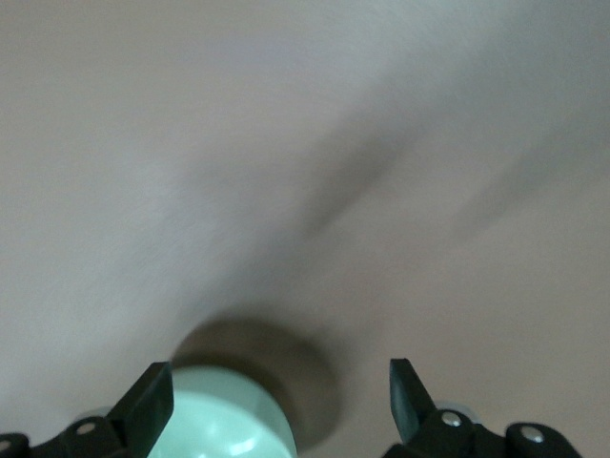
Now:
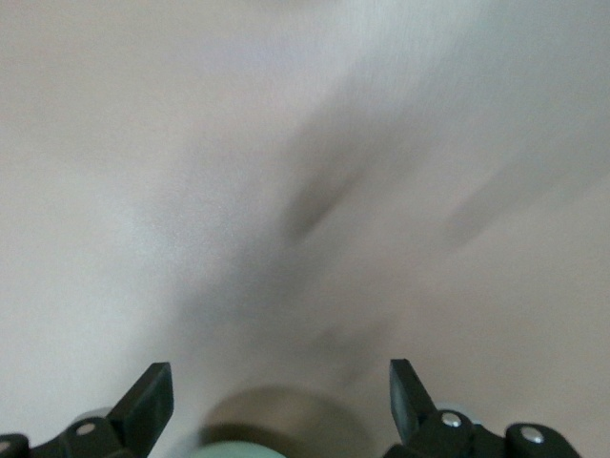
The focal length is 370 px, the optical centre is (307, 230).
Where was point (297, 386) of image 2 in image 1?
[272, 316]
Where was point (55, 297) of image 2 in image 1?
[25, 212]
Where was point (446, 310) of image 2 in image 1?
[425, 233]
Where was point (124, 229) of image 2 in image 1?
[99, 138]
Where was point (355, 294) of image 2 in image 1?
[332, 214]
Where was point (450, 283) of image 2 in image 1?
[429, 204]
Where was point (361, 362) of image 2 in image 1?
[338, 289]
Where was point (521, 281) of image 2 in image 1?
[501, 204]
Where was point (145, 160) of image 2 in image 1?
[122, 62]
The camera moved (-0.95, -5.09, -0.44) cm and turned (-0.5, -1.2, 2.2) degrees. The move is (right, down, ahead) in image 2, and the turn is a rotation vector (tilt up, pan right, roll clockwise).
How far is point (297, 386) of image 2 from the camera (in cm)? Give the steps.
In image 1: (272, 316)
Lens distortion: small
Without the rotation = (272, 316) rotated by (0.5, 1.2, -2.2) degrees = (283, 314)
Disparity in y = 314 − 386 = -72 px
Pixels from centre = 314 − 230 = 84 px
Depth = (focal length × move down − pixels from centre × move ahead) ÷ disparity = (370 × (-5.09) − 84 × (-0.44)) ÷ (-72) = (-1883.3 − (-36.96)) ÷ (-72) = -1846.34 ÷ (-72) = 25.6 cm
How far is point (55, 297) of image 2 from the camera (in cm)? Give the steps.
In image 1: (25, 212)
Lens distortion: small
Without the rotation = (25, 212) rotated by (0.5, 1.2, -2.2) degrees = (36, 220)
Disparity in y = 220 − 297 = -77 px
Pixels from centre = 220 − 230 = -10 px
Depth = (focal length × move down − pixels from centre × move ahead) ÷ disparity = (370 × (-5.09) − (-10) × (-0.44)) ÷ (-77) = (-1883.3 − 4.4) ÷ (-77) = -1887.7 ÷ (-77) = 24.5 cm
